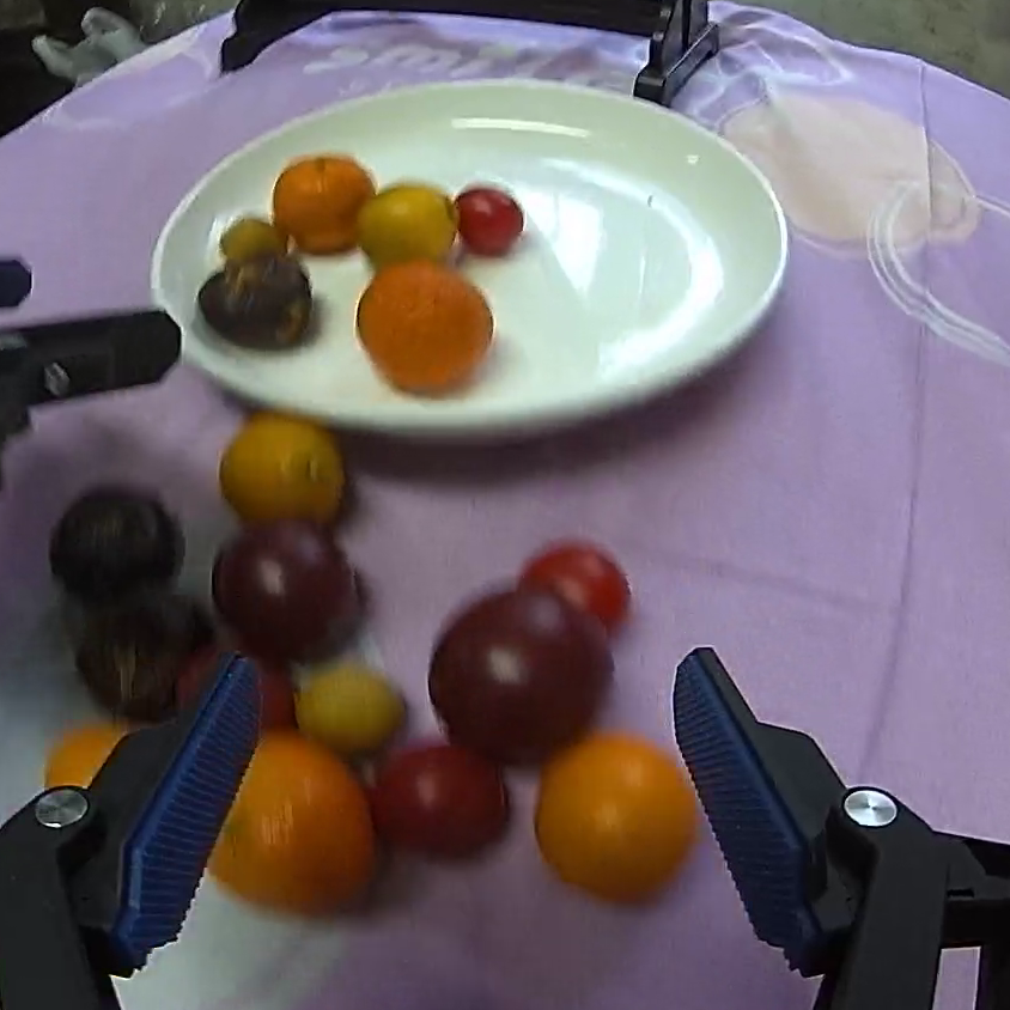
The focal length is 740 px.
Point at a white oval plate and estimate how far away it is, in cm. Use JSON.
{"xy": [648, 263], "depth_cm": 29.2}
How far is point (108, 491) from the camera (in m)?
0.221
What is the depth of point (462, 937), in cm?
15.1
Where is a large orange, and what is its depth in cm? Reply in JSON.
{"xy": [296, 841], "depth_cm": 14.0}
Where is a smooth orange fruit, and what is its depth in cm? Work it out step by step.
Location: (421, 317)
Endpoints: (365, 289), (478, 364)
Span in pixels = √((478 - 365)² + (364 - 289)²) = 136 px
Actual span ≈ 4.5 cm
Depth = focal length × actual span / span in pixels = 740 × 4.5 / 136 = 24.5 cm
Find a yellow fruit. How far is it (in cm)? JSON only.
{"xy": [283, 469], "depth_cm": 20.2}
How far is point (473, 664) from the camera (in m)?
0.156
